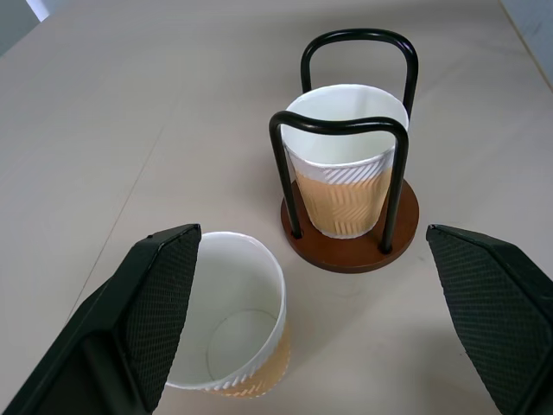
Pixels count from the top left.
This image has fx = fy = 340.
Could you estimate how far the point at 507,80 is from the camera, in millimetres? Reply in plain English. The range from the camera to the point at 507,80 is 332 millimetres.
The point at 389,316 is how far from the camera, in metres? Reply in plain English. From the viewpoint of this photo, the point at 389,316 is 0.223 metres away.
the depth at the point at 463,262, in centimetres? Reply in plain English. From the lens, the point at 463,262 is about 8.6 centimetres away.
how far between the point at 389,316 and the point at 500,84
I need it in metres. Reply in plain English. The 3D distance between the point at 389,316 and the point at 500,84 comes to 0.266 metres.
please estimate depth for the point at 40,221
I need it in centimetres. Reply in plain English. The point at 40,221 is at a depth of 32.9 centimetres.
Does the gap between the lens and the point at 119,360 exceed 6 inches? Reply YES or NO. NO.
